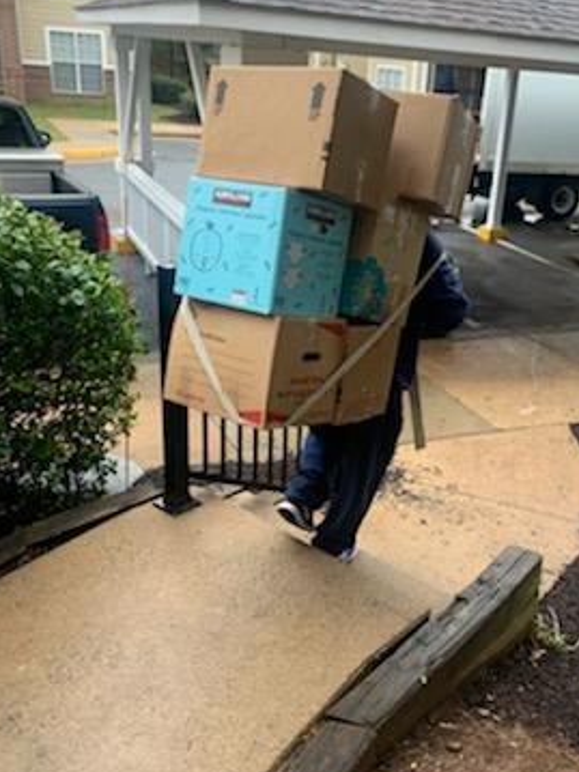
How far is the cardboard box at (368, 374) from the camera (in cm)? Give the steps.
Edges: (368, 326), (353, 423)
True span ≈ 31.4 cm
Apparent span = √((368 - 353)² + (423 - 326)²) = 98 px
Focal length ≈ 820 px
Distance = focal length × true span / apparent span = 820 × 31.4 / 98 = 262.7 cm
